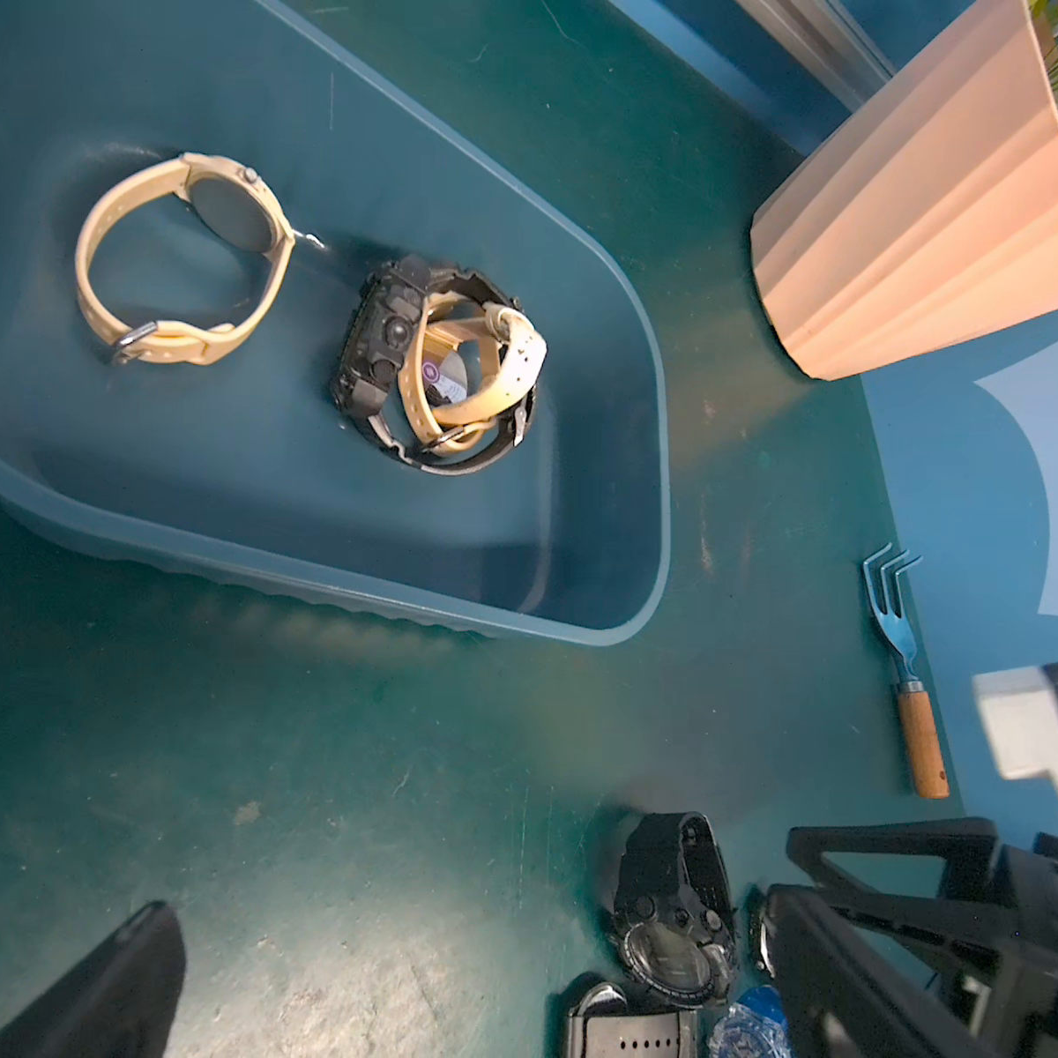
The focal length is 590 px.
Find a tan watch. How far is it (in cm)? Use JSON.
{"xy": [227, 192], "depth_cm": 19.9}
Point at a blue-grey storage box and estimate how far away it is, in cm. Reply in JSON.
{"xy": [210, 472], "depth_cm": 20.0}
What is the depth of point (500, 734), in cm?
25.5
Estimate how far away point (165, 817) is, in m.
0.18
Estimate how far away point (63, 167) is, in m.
0.18
